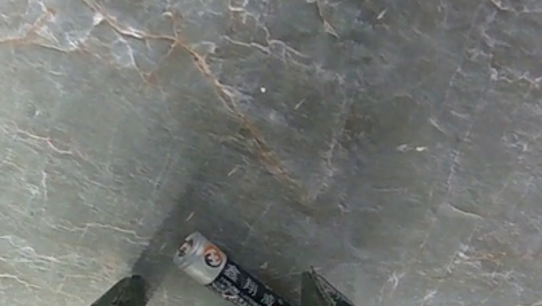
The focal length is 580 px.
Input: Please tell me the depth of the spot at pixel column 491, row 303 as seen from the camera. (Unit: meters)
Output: Estimated at 0.166 m.
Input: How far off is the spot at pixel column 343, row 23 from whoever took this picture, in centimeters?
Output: It's roughly 13.1 cm from the lens.
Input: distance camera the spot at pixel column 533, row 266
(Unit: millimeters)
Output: Maybe 163 mm.
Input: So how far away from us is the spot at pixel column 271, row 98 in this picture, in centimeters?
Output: I'd say 13.5 cm.
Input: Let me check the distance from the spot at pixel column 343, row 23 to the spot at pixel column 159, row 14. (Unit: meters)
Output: That's roughly 0.040 m.
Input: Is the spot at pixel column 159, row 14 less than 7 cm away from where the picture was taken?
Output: No
